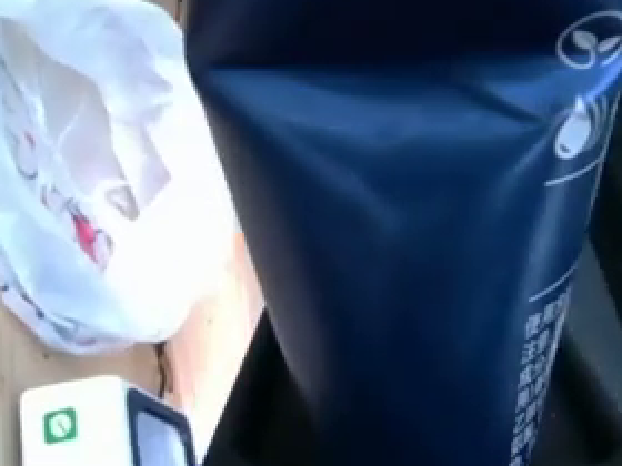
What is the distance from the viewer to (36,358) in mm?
442

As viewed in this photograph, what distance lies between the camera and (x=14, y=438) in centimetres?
38.9

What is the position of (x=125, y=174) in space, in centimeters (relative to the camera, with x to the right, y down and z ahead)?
(-16.3, -5.2, 65.9)

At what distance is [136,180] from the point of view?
0.658 meters

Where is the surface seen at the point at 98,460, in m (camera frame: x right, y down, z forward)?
(-0.110, 0.119, 0.376)

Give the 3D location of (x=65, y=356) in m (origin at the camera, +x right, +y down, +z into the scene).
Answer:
(-0.162, 0.083, 0.486)

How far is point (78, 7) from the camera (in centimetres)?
54.0

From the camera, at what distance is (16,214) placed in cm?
40.3

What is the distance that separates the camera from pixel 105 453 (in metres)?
0.378

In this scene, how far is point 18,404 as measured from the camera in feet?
1.326

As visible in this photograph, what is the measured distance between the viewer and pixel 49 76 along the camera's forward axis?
0.587 meters

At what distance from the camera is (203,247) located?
2.069 feet
